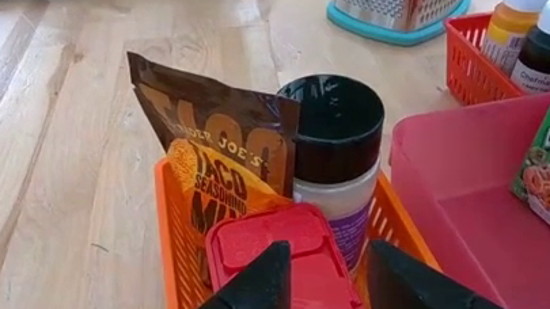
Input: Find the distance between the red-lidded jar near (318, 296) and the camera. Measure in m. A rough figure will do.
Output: Close to 0.14 m.
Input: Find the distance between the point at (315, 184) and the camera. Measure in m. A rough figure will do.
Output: Close to 0.17 m.
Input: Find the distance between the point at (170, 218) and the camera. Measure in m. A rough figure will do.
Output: Close to 0.21 m.
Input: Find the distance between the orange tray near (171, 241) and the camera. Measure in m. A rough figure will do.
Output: Close to 0.20 m.
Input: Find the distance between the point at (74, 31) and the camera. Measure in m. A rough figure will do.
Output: Close to 0.46 m.
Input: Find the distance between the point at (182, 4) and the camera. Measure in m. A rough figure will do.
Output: Close to 0.50 m.
